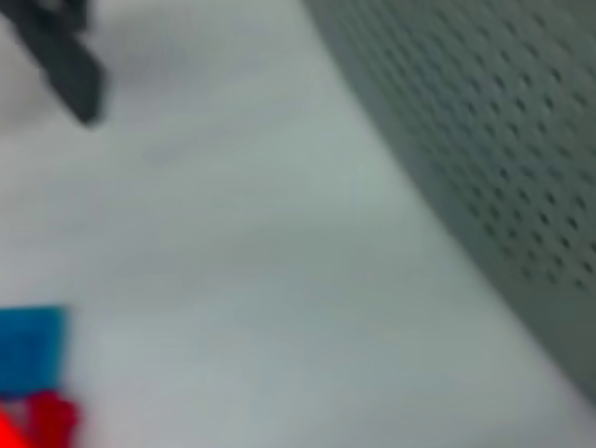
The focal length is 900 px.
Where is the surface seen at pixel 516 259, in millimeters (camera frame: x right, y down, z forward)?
(71, 11, 294)

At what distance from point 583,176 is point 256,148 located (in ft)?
0.581

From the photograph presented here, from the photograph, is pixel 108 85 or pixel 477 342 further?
pixel 108 85

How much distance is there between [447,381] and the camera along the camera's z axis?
1.034 ft

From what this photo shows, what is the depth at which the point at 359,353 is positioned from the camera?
32.4 centimetres

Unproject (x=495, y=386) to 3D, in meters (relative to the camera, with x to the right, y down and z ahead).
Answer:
(0.069, 0.057, 0.313)

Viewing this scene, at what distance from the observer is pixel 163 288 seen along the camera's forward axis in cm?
34.7

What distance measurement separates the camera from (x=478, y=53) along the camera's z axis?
259mm

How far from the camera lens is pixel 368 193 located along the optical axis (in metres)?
0.367

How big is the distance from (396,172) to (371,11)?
2.78 inches

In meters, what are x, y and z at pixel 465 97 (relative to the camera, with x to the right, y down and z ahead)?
(0.052, -0.039, 0.280)

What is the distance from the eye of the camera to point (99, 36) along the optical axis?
0.431 m

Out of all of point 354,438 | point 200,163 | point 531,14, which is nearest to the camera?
point 531,14

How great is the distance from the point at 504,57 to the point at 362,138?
0.139 metres

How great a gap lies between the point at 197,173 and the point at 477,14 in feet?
0.535

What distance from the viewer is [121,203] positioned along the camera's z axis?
373 millimetres

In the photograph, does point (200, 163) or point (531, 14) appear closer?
point (531, 14)

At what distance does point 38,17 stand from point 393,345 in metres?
0.168

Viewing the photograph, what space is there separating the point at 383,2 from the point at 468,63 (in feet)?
0.186

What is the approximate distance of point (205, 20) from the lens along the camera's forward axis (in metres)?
0.433

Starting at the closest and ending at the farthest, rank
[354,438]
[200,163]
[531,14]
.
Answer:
1. [531,14]
2. [354,438]
3. [200,163]

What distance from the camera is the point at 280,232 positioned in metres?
0.359

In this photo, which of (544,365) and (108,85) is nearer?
(544,365)
